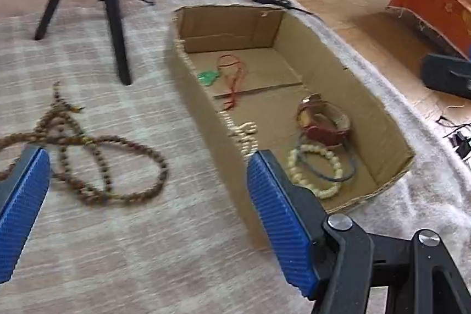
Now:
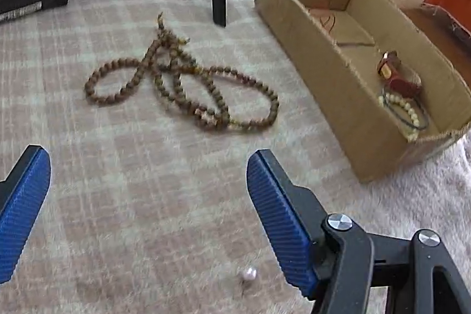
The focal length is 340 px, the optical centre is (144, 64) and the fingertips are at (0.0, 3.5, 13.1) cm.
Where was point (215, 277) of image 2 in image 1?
out of view
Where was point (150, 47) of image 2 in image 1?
[42, 119]
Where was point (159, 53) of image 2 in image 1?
[52, 124]
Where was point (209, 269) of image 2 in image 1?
out of view
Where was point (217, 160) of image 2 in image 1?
[94, 233]
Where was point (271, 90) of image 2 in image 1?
[162, 156]
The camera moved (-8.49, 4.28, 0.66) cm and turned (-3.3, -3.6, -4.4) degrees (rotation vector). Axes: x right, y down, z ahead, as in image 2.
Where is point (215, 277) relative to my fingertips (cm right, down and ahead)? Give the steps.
In image 1: out of view, so can't triangulate
Estimated depth ≈ 17.1 cm
Right of the camera ≈ 4.3 cm
Down from the camera ≈ 12.8 cm
From the fingertips = (right, down, depth) - fingertips = (4.3, 12.8, 17.1) - (0.0, 3.5, 13.1) = (4.3, 9.3, 4.0) cm
Is that point where the fingertips would close? no
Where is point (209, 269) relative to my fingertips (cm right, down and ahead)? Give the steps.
In image 1: out of view, so can't triangulate
Estimated depth ≈ 17.5 cm
Right of the camera ≈ 3.9 cm
Down from the camera ≈ 12.4 cm
From the fingertips = (right, down, depth) - fingertips = (3.9, 12.4, 17.5) - (0.0, 3.5, 13.1) = (3.9, 8.9, 4.4) cm
Is that point where the fingertips would close? no
